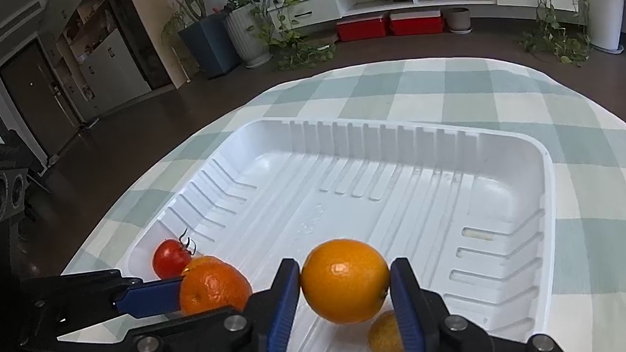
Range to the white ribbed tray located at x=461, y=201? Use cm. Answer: 19.1
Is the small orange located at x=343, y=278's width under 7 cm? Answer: Yes
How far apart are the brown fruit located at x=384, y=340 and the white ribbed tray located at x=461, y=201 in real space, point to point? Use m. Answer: 0.109
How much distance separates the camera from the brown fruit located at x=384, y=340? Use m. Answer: 0.123
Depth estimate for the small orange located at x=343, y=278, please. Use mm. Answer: 111
